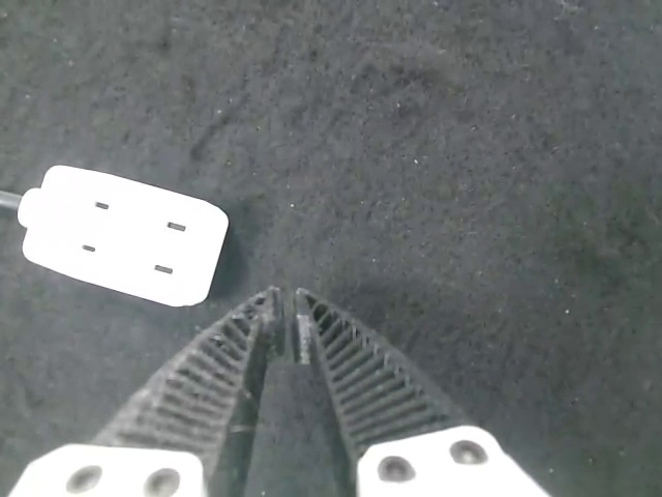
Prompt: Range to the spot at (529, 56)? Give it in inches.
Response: 6.3

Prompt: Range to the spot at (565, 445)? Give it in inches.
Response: 5.8

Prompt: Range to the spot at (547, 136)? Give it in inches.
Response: 6.2

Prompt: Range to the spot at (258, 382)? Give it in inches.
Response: 4.3

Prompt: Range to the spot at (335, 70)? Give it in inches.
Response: 6.1

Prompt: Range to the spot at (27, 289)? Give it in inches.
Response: 5.7

